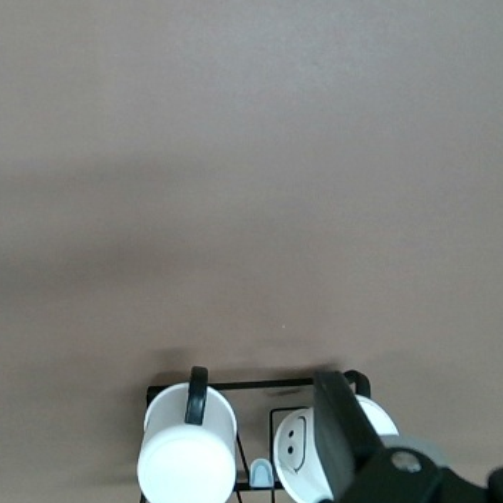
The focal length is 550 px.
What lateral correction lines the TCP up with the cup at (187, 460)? 0.012 metres right
